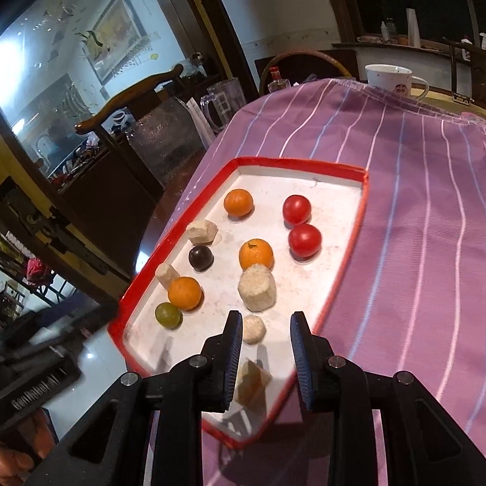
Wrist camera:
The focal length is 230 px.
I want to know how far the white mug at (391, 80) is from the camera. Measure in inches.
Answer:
11.3 in
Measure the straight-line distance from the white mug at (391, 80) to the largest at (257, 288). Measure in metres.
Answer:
0.449 m
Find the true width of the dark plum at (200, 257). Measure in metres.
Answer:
0.028 m
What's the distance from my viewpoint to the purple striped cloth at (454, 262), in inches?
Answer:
6.6 in
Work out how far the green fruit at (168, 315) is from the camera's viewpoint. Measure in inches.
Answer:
8.3 in
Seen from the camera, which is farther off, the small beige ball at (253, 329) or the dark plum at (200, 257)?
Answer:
the dark plum
